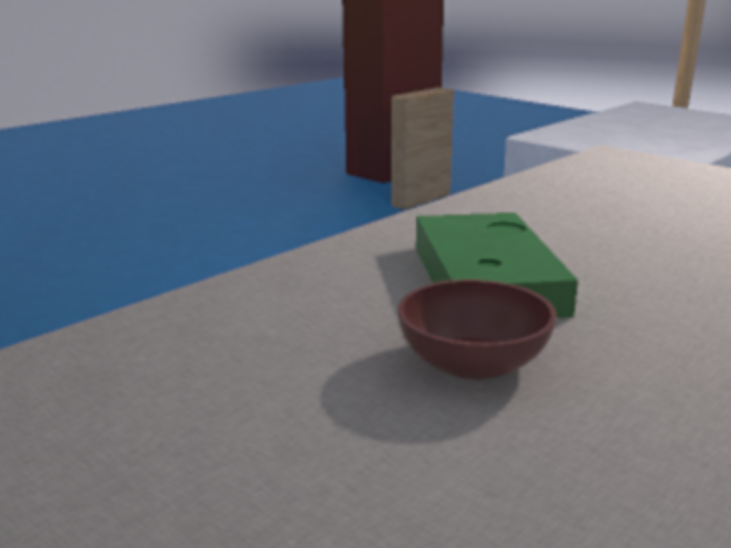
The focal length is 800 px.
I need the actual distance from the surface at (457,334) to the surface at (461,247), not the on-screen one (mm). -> ~133 mm
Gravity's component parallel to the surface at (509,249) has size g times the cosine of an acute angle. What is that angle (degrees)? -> ~90°
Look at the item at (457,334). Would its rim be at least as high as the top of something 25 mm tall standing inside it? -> Yes
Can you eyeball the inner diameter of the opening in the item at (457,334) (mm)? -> ~116 mm
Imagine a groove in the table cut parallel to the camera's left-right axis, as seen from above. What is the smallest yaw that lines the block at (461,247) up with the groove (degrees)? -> ~83°
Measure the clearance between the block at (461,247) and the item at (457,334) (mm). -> ~6 mm
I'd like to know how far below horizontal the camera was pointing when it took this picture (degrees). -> ~22°
